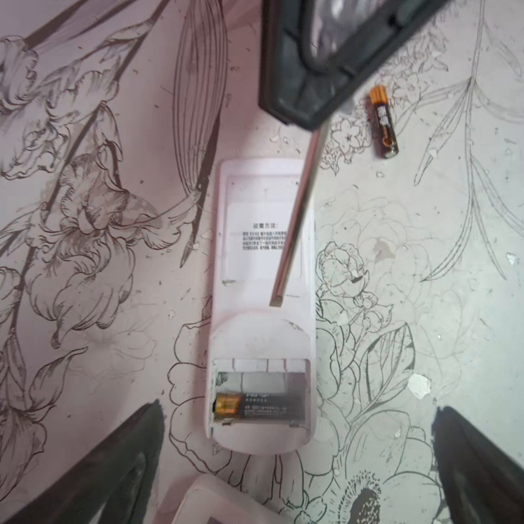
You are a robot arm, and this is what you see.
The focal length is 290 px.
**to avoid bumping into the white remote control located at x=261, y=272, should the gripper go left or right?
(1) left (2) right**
2

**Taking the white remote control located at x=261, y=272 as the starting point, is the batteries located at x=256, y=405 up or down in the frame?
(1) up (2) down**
2

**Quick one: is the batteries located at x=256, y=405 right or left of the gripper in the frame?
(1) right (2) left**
2

